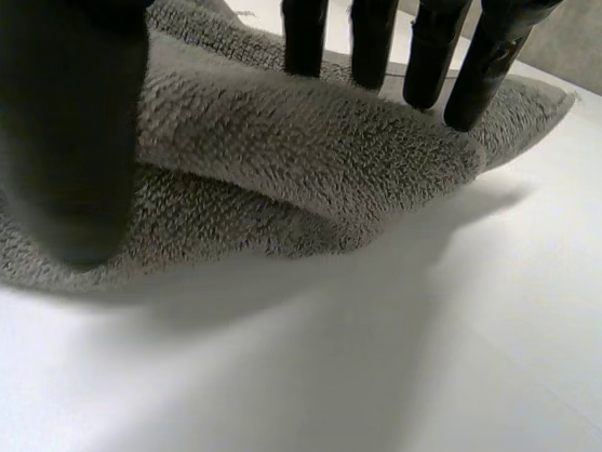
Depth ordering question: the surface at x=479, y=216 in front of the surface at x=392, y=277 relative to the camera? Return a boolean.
false

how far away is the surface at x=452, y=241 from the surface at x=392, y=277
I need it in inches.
2.0in

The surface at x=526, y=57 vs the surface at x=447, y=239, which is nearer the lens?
the surface at x=447, y=239

